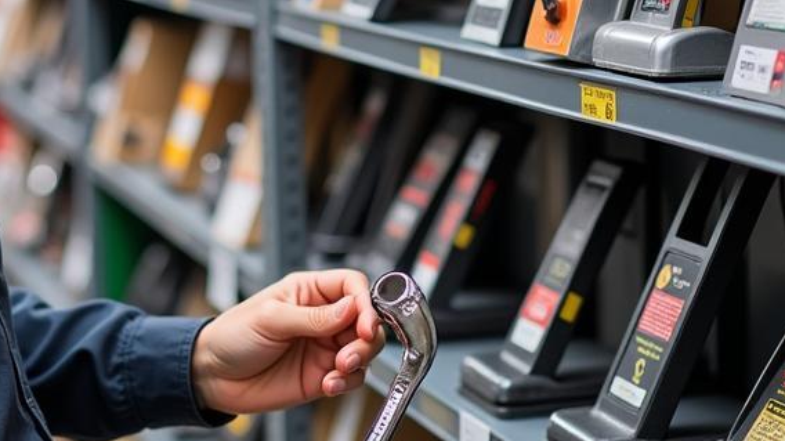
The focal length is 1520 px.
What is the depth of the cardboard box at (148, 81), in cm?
359.4
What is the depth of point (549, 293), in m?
1.826
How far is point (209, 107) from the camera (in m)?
3.270
